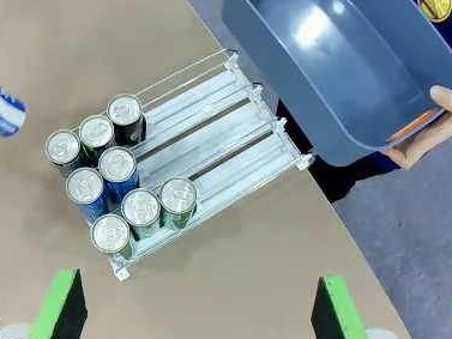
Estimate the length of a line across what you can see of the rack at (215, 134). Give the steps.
Actual span ~ 25.8 cm
Edges: (137, 93), (212, 214)
Span in the image = sqrt((212 - 137)**2 + (214 - 93)**2) = 142 px
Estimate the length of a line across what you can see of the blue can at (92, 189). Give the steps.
Actual span ~ 4.7 cm
Edges: (75, 203), (103, 182)
Span in the image = sqrt((103 - 75)**2 + (203 - 182)**2) = 35 px
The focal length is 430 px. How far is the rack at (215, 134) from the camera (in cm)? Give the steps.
Depth = focal length * actual span / span in the image = 430 * 25.8 / 142 = 78.1 cm
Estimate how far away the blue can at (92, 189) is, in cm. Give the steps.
Depth = focal length * actual span / span in the image = 430 * 4.7 / 35 = 57.7 cm
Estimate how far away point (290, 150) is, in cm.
75.3
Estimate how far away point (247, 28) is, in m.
0.522
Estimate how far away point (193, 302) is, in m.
0.668
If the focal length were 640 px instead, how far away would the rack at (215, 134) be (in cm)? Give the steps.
Depth = focal length * actual span / span in the image = 640 * 25.8 / 142 = 116.3 cm
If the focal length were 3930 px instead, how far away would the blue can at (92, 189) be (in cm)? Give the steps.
Depth = focal length * actual span / span in the image = 3930 * 4.7 / 35 = 527.7 cm
